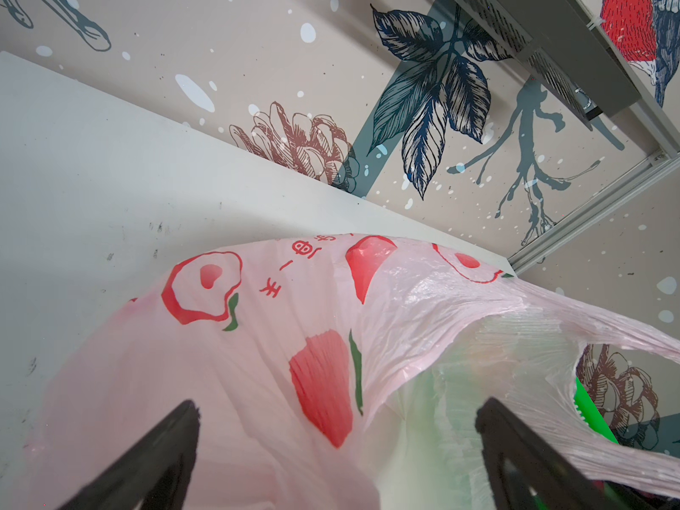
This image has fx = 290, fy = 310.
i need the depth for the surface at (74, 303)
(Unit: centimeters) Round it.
About 26 cm.
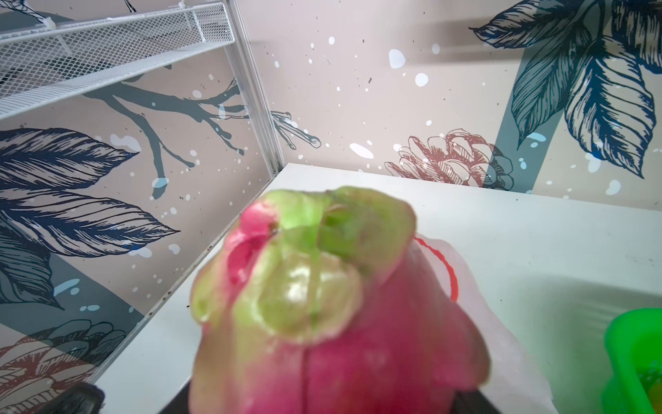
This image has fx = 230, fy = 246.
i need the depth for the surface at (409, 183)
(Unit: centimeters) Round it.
About 55 cm.
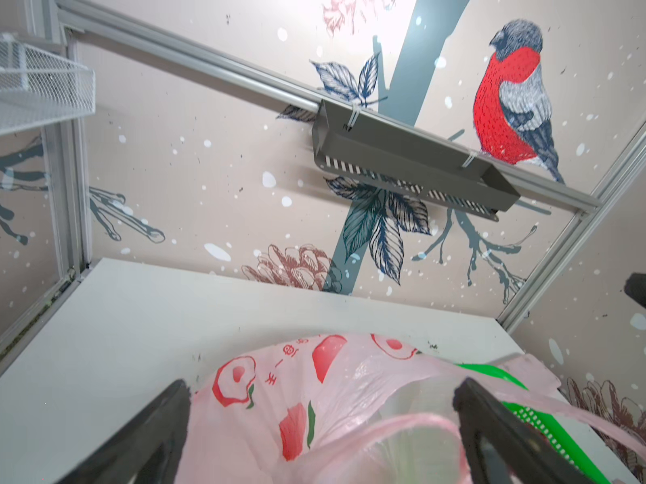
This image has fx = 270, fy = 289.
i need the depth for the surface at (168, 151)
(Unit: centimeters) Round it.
About 52 cm.
